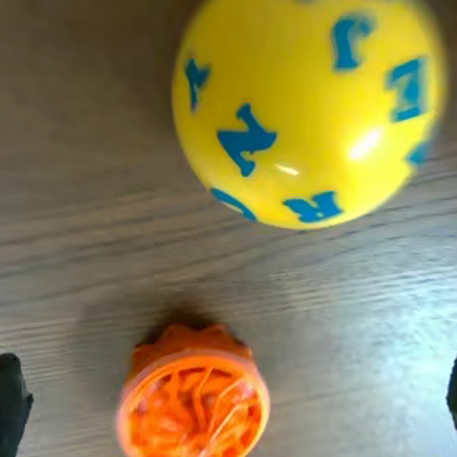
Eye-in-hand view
> To get my fingers lined up with the yellow ball @ (310, 87), which way and how far do I move sideways?
0.014 m right
> If the gripper moves 0.02 m in the direction it points, is it still short of the orange toy @ (194, 404), or not?
A. No
B. Yes
B
> In gripper-forward terms, how far away is the yellow ball @ (310, 87) from the tips?
0.017 m
> Which side of the fingers is the orange toy @ (194, 404) on, and how far over?
0.016 m left
